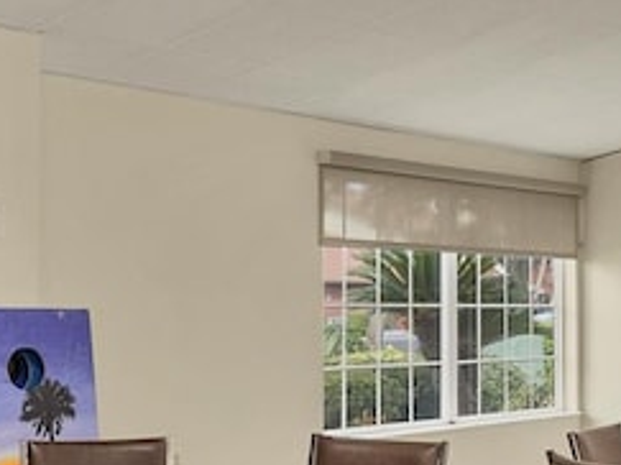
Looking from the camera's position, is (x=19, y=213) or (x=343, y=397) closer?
(x=19, y=213)

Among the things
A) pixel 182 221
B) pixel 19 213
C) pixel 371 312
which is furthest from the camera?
pixel 371 312

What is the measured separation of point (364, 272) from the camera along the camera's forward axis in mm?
6772

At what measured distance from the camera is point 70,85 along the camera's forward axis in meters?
5.26

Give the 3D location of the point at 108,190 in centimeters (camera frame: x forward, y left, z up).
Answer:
(537, 99, 20)

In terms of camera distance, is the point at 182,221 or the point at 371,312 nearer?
the point at 182,221

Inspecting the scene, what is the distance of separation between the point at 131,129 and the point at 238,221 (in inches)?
32.0

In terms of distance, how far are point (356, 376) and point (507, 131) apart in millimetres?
1908

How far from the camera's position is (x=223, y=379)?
579cm

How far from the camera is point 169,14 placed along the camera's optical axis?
15.3ft

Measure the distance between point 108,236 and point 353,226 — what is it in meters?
1.70

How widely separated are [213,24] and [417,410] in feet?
10.6

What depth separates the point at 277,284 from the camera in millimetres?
6100

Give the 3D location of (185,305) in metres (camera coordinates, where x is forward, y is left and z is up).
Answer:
(5.65, 0.65, -0.38)

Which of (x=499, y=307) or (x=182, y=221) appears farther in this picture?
(x=499, y=307)

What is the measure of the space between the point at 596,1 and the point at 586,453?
2.39 metres

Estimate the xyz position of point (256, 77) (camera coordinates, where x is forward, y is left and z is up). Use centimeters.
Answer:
(557, 27, 78)

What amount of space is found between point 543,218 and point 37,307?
4.29 metres

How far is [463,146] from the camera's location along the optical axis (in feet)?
24.0

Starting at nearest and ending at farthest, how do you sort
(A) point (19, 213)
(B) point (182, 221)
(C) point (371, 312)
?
(A) point (19, 213) < (B) point (182, 221) < (C) point (371, 312)

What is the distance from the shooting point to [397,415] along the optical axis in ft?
22.6

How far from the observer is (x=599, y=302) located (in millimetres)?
8120

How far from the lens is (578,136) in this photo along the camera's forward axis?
7.49m
